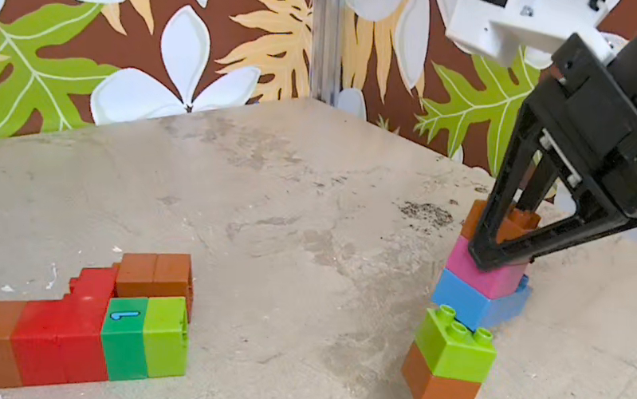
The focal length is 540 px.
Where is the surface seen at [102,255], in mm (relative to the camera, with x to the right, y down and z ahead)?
(-147, 43, 446)

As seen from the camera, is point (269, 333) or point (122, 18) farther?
point (122, 18)

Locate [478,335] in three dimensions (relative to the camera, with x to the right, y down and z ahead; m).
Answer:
(0.082, 0.065, 0.260)

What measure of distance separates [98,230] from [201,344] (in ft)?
0.524

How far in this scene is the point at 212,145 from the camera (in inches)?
25.71

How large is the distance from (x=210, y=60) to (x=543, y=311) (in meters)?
0.553

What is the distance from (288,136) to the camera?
0.705 m

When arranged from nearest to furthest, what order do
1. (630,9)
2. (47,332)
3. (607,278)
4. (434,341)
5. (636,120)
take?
(636,120) → (434,341) → (47,332) → (607,278) → (630,9)

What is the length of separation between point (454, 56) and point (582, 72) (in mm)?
577

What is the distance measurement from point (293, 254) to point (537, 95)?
0.280 meters

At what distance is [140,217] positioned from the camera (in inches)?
19.78

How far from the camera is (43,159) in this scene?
58.5cm

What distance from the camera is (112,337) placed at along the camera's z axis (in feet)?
1.051

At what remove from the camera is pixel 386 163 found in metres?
0.661

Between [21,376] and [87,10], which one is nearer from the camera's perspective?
[21,376]

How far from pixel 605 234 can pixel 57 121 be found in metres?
0.620

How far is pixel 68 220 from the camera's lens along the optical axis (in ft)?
1.608

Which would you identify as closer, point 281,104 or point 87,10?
point 87,10

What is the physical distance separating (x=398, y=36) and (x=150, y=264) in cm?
55.5

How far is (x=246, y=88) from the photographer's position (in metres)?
0.845

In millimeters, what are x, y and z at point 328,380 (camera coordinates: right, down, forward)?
(7, 106, 334)

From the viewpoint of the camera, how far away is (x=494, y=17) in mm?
262

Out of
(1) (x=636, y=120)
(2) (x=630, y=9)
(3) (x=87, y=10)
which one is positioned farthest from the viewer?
(3) (x=87, y=10)
